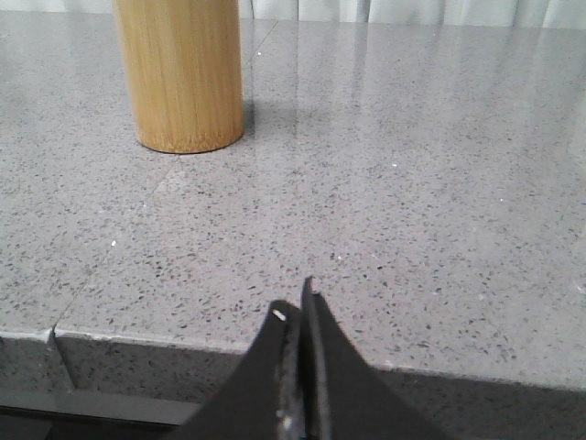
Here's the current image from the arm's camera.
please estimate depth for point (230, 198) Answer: ~10.6 in
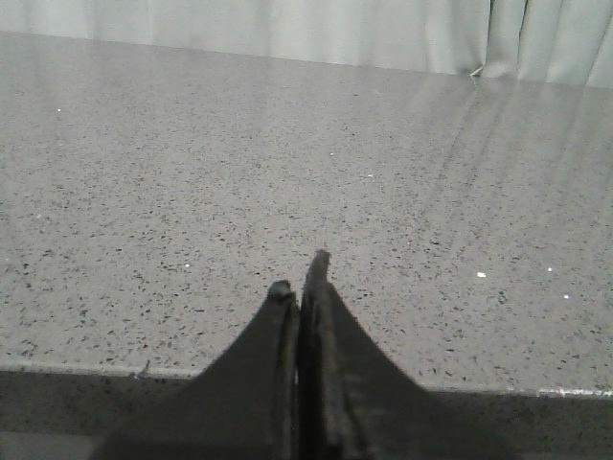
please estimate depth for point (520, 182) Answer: ~15.2 in
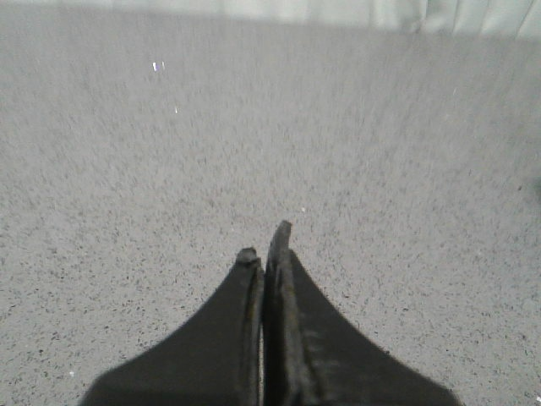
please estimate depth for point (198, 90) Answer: ~21.5 in
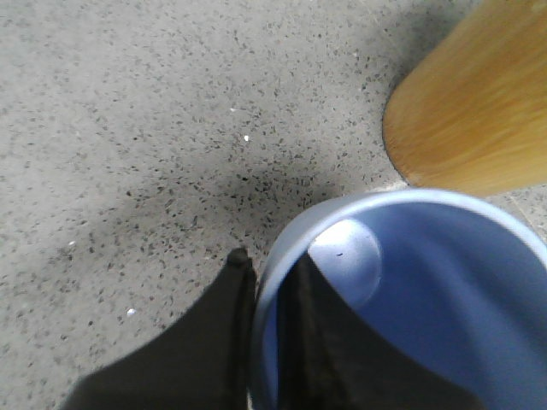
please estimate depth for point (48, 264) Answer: ~8.3 in
